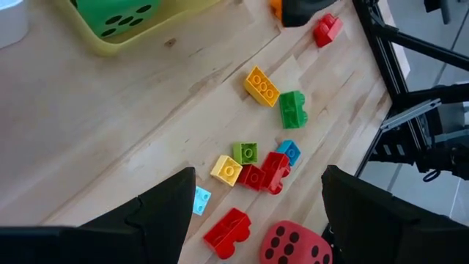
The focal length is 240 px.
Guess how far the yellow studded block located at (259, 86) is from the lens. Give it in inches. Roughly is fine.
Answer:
14 in.
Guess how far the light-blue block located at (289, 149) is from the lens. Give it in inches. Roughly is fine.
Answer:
16 in.
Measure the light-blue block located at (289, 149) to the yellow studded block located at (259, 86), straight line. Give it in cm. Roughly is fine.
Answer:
12 cm.
